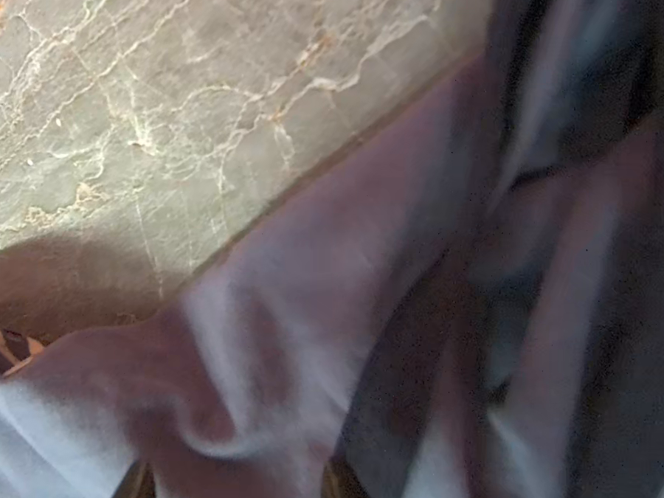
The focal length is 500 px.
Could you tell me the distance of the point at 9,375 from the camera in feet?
0.42

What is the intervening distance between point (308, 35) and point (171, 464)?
11.2 cm

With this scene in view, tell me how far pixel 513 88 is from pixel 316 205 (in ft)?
0.17

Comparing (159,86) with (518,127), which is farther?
(159,86)

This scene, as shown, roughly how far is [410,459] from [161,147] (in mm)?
103

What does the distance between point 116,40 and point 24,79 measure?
4.1 centimetres

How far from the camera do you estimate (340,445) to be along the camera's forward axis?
5.06 inches

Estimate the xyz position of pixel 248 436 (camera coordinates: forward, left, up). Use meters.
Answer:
(0.133, 0.023, -0.046)

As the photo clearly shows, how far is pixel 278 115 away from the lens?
0.14 meters

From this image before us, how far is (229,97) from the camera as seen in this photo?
137 millimetres

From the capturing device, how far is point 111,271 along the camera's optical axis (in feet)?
0.50

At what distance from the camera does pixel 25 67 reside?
0.499 feet

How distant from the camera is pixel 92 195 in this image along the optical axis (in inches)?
5.95

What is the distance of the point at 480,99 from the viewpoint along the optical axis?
122mm

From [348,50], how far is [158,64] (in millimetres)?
58

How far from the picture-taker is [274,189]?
0.14m

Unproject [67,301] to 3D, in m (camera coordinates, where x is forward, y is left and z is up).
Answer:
(0.158, 0.091, -0.017)

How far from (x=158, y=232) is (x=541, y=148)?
104mm

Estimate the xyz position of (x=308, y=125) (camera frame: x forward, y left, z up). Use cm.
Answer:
(13.3, 0.7, 3.1)

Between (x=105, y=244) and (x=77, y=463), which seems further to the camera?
(x=105, y=244)
